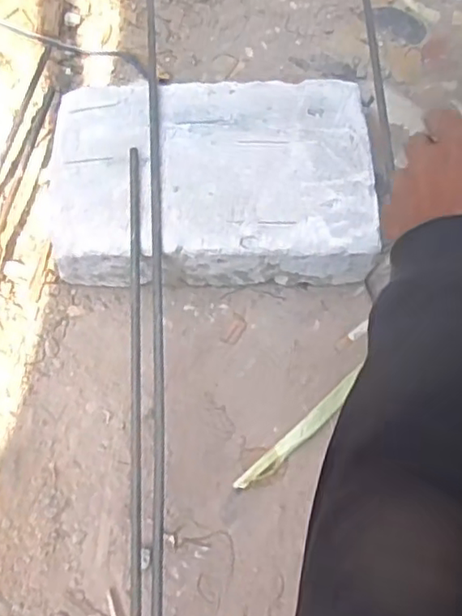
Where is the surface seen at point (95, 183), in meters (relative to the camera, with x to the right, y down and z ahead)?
(-0.137, -0.127, 0.607)

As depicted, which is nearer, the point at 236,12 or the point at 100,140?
the point at 100,140

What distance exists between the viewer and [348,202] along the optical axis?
589 mm

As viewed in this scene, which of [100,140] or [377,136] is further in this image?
[377,136]

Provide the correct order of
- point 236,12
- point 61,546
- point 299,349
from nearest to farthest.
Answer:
point 61,546 < point 299,349 < point 236,12

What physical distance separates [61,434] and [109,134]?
30.4cm

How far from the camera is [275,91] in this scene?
0.632 m

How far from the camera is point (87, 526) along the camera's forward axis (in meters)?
0.594

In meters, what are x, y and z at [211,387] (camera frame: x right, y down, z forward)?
(-0.021, 0.075, 0.634)

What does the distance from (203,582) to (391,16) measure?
69.3 centimetres

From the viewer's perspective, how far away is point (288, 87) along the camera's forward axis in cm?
62.9

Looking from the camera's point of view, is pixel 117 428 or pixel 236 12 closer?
pixel 117 428

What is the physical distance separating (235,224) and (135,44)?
14.12 inches

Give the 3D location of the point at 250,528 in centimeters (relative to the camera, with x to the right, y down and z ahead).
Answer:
(1.6, 19.7, 59.9)

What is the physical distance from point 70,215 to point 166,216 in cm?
9.7

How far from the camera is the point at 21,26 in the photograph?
0.769 meters

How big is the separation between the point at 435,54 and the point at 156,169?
1.320 ft

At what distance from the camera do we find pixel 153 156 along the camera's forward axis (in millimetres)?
610

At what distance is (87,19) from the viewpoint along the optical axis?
79.2 cm

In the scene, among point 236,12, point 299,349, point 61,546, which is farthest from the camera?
point 236,12

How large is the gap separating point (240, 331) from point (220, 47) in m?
0.383

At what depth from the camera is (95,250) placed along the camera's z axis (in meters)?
0.583

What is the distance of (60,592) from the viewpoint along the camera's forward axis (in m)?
0.577
